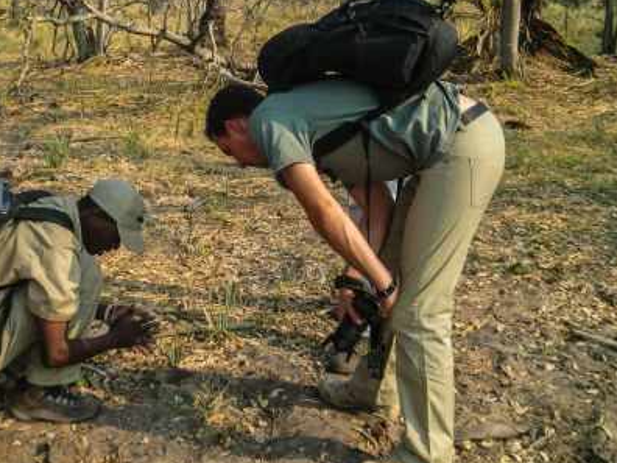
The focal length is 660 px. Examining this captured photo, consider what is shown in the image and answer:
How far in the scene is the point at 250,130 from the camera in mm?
1709

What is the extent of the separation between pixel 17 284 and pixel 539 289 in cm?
249

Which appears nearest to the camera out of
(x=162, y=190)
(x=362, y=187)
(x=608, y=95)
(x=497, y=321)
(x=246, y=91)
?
(x=246, y=91)

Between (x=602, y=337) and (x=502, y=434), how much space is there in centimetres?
87

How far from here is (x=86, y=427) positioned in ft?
7.36

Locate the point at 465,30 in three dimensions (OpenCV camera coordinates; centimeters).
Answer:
(220, -286, 971)

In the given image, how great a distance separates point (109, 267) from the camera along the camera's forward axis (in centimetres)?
354

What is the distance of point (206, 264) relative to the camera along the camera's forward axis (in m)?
3.64

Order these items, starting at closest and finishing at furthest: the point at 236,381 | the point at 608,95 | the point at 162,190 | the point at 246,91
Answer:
the point at 246,91 → the point at 236,381 → the point at 162,190 → the point at 608,95

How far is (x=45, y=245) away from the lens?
2001 mm

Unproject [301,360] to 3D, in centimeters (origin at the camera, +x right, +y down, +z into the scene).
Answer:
(-3, 53, 275)

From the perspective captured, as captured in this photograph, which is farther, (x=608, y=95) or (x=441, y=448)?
(x=608, y=95)

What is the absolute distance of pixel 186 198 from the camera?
4555 mm

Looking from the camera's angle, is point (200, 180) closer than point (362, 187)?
No

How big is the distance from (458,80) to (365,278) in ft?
23.2

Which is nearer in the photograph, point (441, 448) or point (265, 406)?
point (441, 448)

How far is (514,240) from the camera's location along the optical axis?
3.99m

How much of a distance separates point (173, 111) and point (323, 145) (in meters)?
5.46

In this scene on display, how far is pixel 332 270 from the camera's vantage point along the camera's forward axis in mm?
3555

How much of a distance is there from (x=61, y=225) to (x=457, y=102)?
1.24 metres

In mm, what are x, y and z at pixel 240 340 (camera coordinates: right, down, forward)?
(-296, 473, 2870)

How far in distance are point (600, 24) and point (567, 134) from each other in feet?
41.6

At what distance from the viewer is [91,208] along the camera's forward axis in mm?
2140
